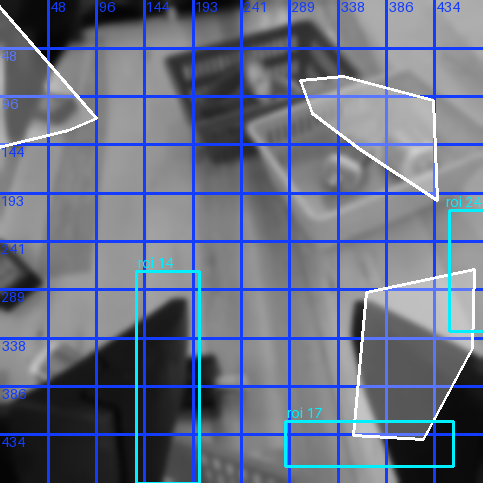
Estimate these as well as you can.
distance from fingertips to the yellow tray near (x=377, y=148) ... 314 millimeters
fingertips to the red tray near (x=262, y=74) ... 348 millimeters
